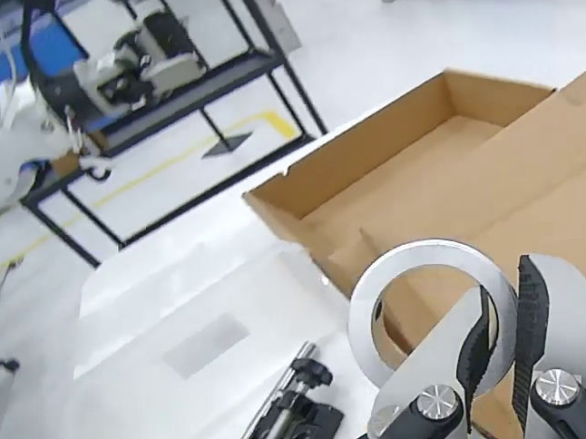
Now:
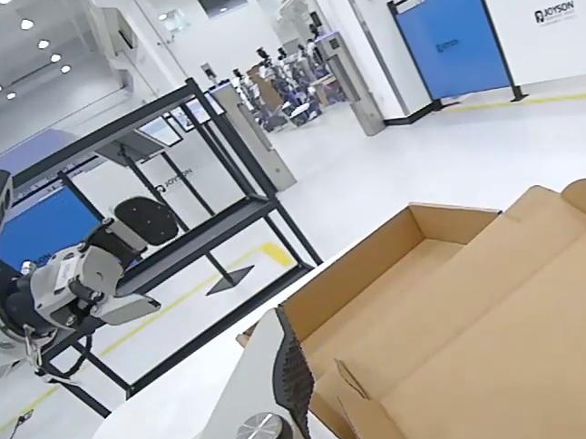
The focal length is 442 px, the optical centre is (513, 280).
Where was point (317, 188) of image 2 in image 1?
[323, 55]
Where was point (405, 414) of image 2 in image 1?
[439, 295]
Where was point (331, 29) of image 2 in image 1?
out of view
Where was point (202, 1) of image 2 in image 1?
out of view
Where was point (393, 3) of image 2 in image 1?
out of view
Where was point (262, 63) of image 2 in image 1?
out of view
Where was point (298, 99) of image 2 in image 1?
out of view
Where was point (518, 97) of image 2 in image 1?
out of view
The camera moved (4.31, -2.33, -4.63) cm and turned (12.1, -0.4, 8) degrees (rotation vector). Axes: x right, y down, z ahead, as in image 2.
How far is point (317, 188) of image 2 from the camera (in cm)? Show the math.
Same point in image 1: (323, 55)
Lens distortion: small
Without the rotation = (323, 55) rotated by (-12.1, 0.4, -8) degrees = (319, 188)
Parallax in x = 319 − 317 = 2 px, too small to triangulate
Depth ≈ 399.9 cm
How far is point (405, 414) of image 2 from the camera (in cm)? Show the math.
Same point in image 1: (439, 295)
Lens distortion: small
Without the rotation = (439, 295) rotated by (-12.1, 0.4, -8) degrees = (449, 401)
Parallax in x = 449 − 405 = 44 px
Pixels from centre = 449 − 513 = -64 px
Depth = (focal length × move right − pixels from centre × move ahead) ÷ parallax = (442 × 4.31 − (-64) × (-4.63)) ÷ 44 = (1905.02 − 296.32) ÷ 44 = 1608.7 ÷ 44 = 36.6 cm
